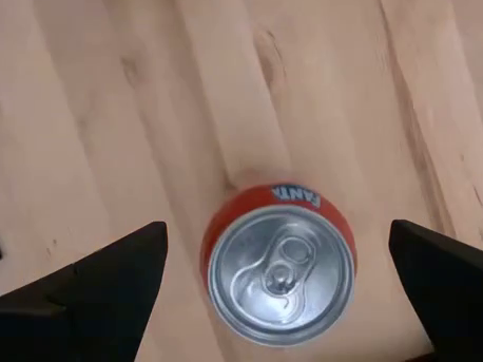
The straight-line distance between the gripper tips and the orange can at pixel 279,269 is 1.7cm.
